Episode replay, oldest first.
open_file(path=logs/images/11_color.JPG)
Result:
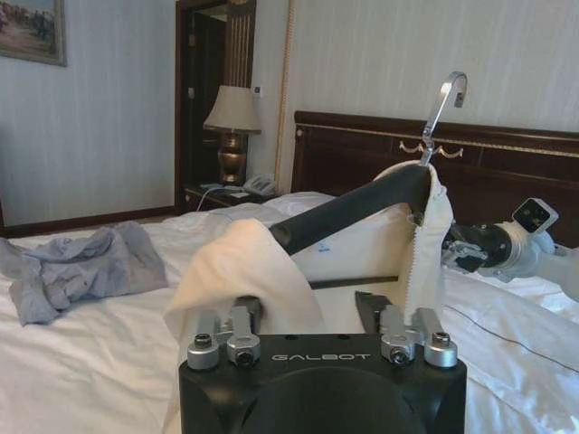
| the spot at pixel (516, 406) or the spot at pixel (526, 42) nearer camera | The spot at pixel (516, 406) |
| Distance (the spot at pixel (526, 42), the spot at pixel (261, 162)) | 1.86 m |
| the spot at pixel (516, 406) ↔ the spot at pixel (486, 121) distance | 1.43 m |
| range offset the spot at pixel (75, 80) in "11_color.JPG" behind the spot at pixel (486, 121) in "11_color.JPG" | 1.25 m |
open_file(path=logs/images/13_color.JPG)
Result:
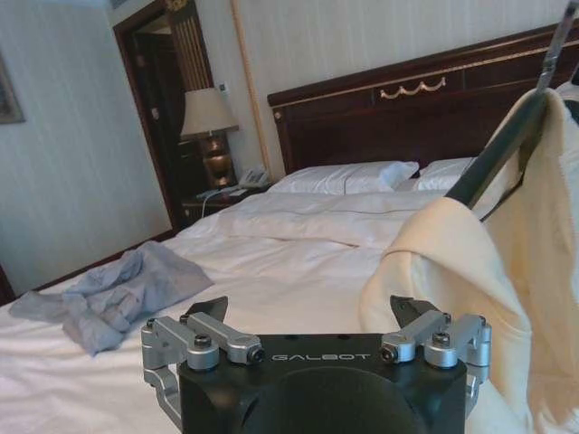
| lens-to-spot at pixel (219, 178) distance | 2.78 m |
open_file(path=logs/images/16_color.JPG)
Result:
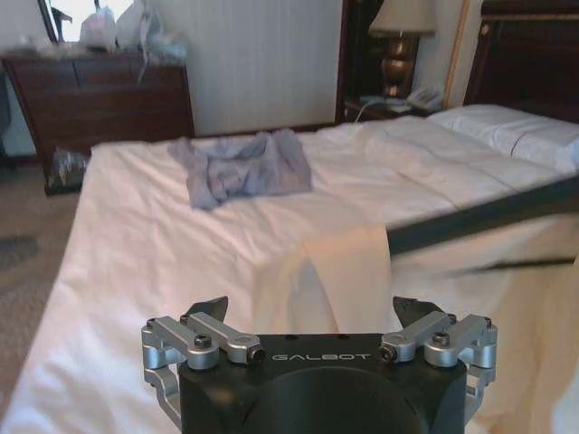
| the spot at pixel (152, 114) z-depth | 2.81 m |
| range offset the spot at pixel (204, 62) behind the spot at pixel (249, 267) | 2.42 m |
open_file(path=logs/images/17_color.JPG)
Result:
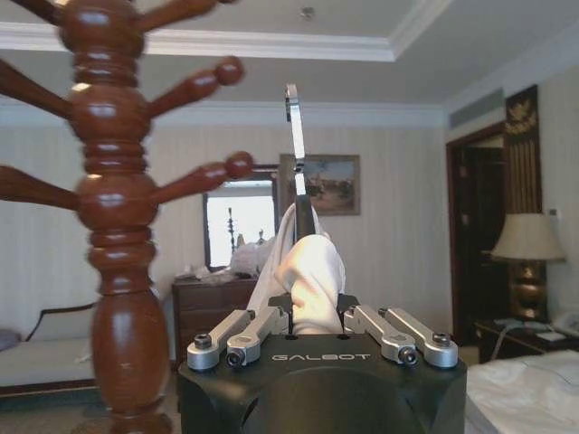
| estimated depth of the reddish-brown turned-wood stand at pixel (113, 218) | 0.36 m |
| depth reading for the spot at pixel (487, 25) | 2.24 m |
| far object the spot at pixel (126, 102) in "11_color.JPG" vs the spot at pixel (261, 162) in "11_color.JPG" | The spot at pixel (126, 102) in "11_color.JPG" |
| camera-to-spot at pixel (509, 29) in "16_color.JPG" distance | 1.88 m |
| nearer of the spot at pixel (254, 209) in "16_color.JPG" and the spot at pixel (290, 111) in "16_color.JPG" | The spot at pixel (254, 209) in "16_color.JPG" |
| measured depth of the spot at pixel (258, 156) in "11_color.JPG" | 2.91 m |
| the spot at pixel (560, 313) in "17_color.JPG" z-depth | 2.47 m |
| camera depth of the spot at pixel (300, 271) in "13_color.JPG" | 1.06 m |
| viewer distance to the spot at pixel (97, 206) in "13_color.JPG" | 3.31 m |
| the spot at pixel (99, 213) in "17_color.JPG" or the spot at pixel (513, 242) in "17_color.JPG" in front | The spot at pixel (99, 213) in "17_color.JPG" |
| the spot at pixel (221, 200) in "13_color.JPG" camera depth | 2.41 m |
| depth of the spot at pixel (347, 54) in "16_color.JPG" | 3.56 m |
